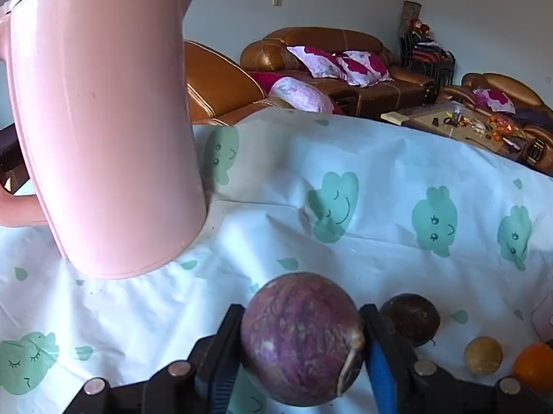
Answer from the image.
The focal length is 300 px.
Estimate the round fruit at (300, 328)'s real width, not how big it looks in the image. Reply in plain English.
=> Probably around 4.1 centimeters.
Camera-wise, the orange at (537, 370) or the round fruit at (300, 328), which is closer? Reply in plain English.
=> The round fruit is in front.
